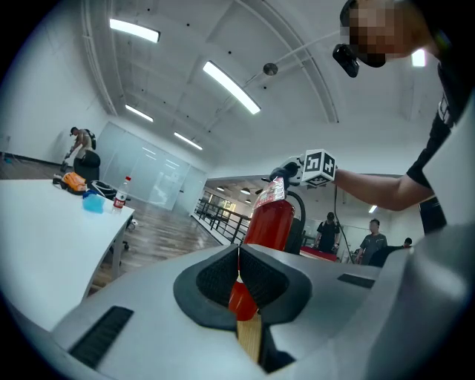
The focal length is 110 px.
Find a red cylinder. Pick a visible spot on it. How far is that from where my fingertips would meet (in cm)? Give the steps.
Where the fingertips would meet: pixel (246, 241), depth: about 11.0 cm
Red cylinder: pixel (271, 222), depth: about 30.5 cm
Ahead = object depth - fingertip depth = 30.5 - 11.0 = 19.5 cm
Right of the fingertips: about 8.6 cm
Down from the fingertips: about 3.9 cm
Distance = sqrt(ahead^2 + right^2 + down^2) = sqrt(19.5^2 + 8.6^2 + 3.9^2) = 21.7 cm
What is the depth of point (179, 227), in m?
3.052
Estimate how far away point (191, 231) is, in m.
3.190
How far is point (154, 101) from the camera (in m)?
3.041
